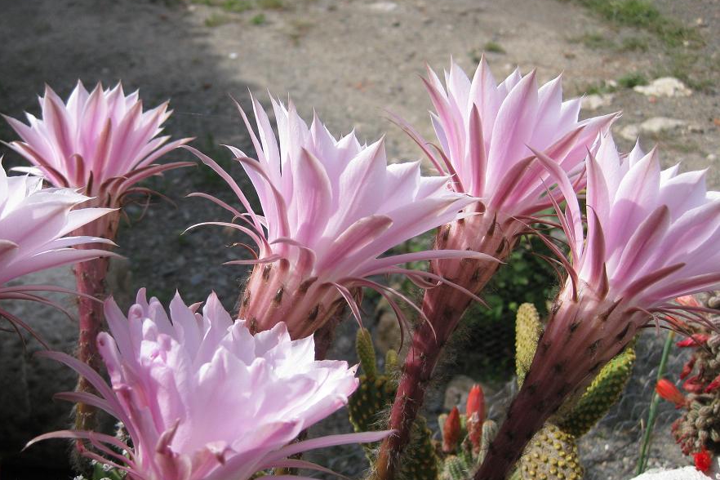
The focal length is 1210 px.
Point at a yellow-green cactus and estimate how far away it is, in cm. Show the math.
Pixel: (598, 396)
Opposite edges: (567, 432), (634, 353)
Apparent size = √((634 - 567)² + (432 - 353)²) = 104 px
Physical size ≈ 5.8 cm
Distance from the camera = focal length · physical size / apparent size = 1210 · 5.8 / 104 = 67.5 cm
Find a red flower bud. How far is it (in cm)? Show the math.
Pixel: (475, 416)
Opposite edges: (474, 450), (476, 384)
Apparent size = √((476 - 474)² + (450 - 384)²) = 66 px
Physical size ≈ 4.3 cm
Distance from the camera = focal length · physical size / apparent size = 1210 · 4.3 / 66 = 78.8 cm
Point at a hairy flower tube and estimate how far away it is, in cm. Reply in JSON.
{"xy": [497, 215], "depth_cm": 50.3}
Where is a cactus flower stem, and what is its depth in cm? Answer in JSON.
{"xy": [431, 344], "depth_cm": 51.6}
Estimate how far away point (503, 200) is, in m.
0.499
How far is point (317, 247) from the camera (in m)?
0.472
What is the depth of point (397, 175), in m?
0.471
